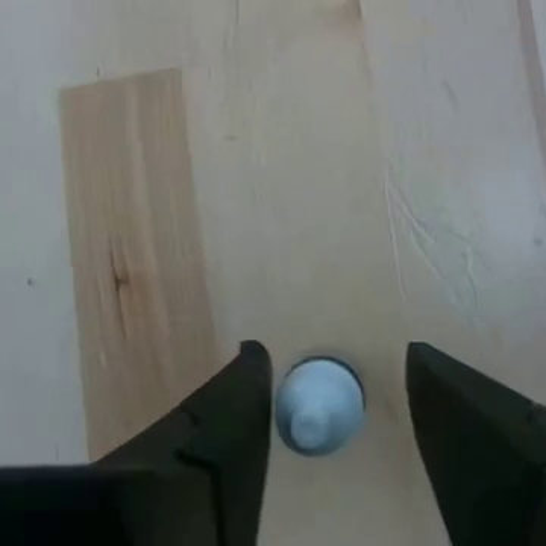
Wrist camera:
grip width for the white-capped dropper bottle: 17 millimeters.
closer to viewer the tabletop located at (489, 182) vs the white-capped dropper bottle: The white-capped dropper bottle.
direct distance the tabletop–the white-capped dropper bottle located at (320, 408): 78 millimeters.
